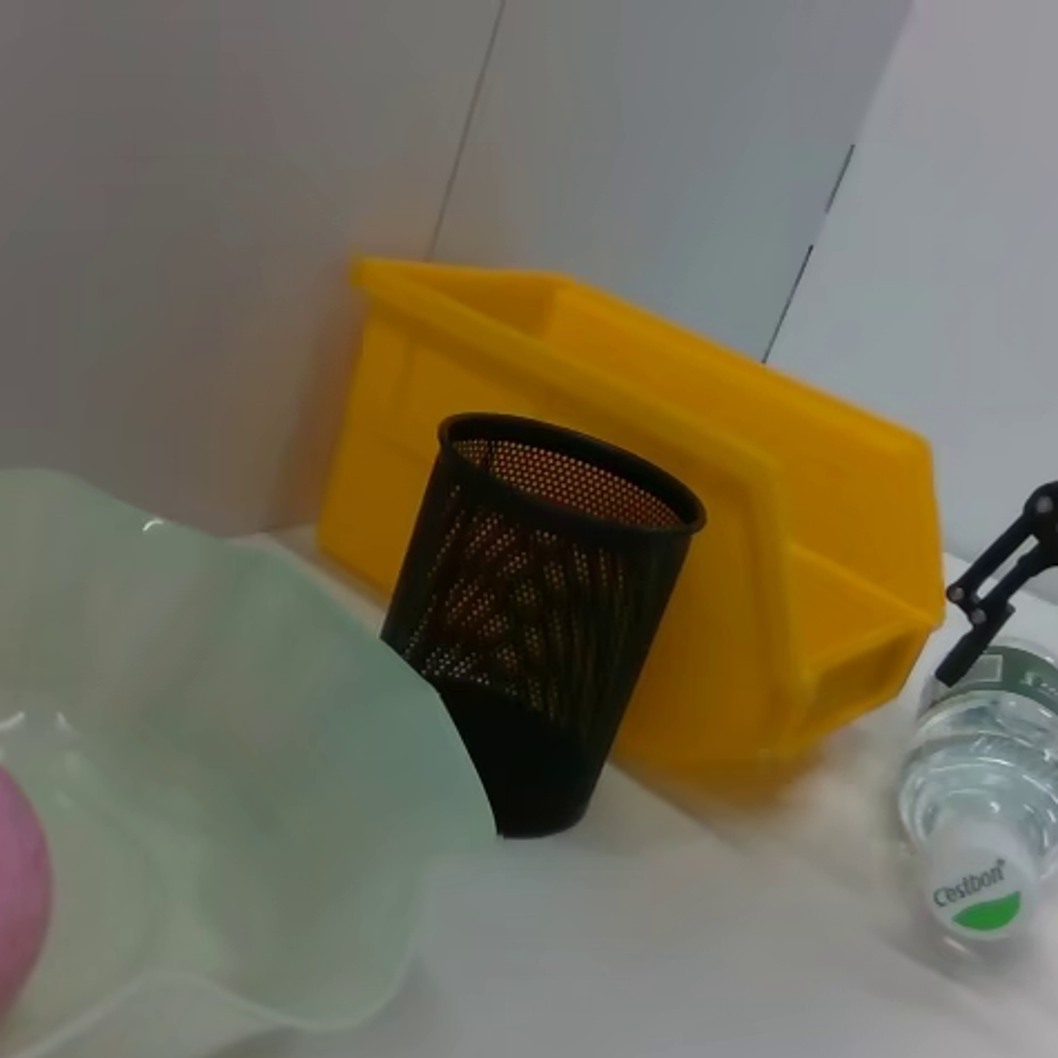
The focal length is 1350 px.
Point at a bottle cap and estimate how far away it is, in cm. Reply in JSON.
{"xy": [981, 874], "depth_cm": 39.4}
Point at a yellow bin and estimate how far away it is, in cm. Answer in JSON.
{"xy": [778, 618], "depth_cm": 41.6}
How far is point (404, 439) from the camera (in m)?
0.504
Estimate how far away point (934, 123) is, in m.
0.827
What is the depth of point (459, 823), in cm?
30.9
